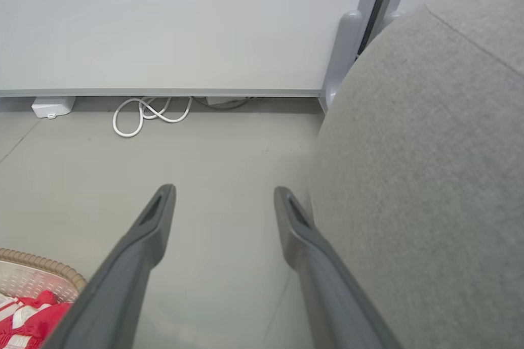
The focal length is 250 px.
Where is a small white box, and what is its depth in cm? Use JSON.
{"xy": [51, 106], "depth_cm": 64.6}
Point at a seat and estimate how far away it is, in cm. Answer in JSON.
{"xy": [436, 176], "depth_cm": 12.5}
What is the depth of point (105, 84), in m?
0.59
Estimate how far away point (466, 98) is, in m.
0.12
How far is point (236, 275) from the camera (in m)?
0.38
